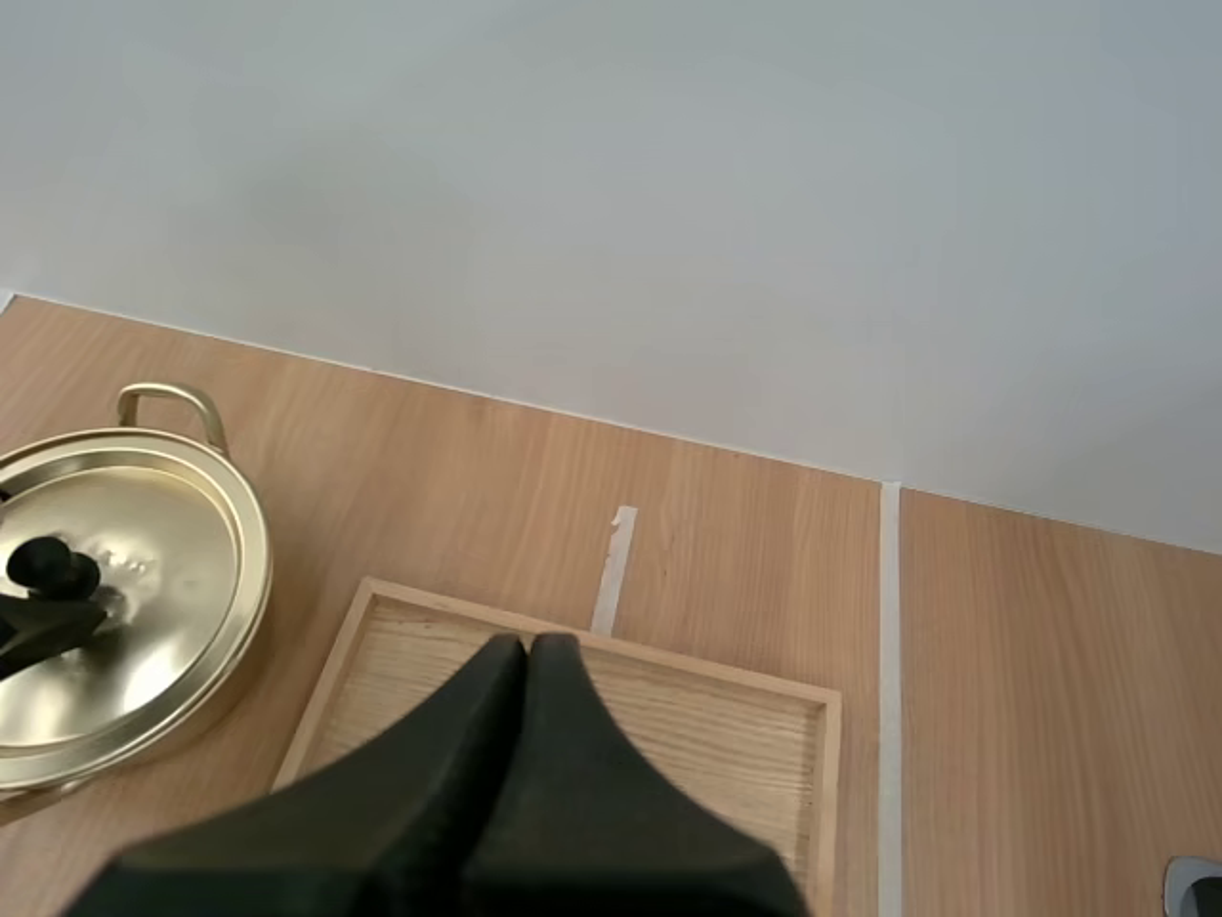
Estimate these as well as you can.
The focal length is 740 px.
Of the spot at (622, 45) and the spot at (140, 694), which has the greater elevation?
spot at (622, 45)
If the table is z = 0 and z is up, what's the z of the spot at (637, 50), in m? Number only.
0.247
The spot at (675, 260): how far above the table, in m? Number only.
0.147
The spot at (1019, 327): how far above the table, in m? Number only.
0.150
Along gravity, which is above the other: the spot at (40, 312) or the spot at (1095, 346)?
spot at (1095, 346)
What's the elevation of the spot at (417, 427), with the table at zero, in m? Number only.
0.000
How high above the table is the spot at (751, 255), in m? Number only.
0.159
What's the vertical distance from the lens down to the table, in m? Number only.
0.402
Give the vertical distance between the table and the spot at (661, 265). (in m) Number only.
0.142
